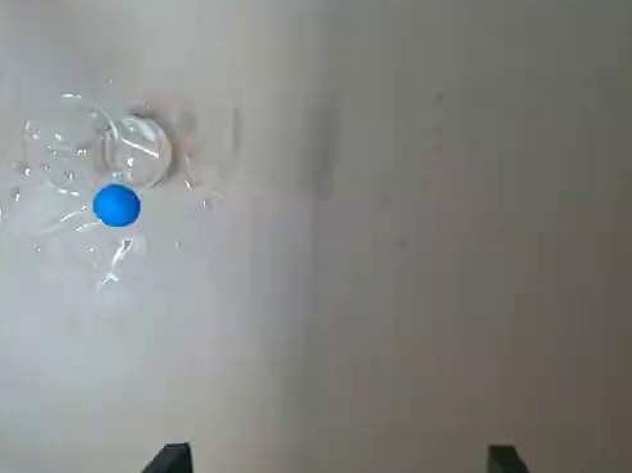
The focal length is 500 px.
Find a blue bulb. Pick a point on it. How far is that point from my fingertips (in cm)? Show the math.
Where the fingertips would meet: pixel (344, 450), depth ≈ 15.6 cm
Blue bulb: pixel (116, 205), depth ≈ 38.6 cm
Ahead = object depth - fingertip depth = 38.6 - 15.6 = 23.0 cm
Right of the fingertips ≈ -19.0 cm
Down from the fingertips ≈ -10.9 cm
Distance = √(ahead² + right² + down²) = √(23.0² + (-19.0)² + (-10.9)²) = 31.8 cm
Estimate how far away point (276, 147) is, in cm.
57.6
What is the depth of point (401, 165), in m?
0.573
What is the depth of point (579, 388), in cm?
60.9
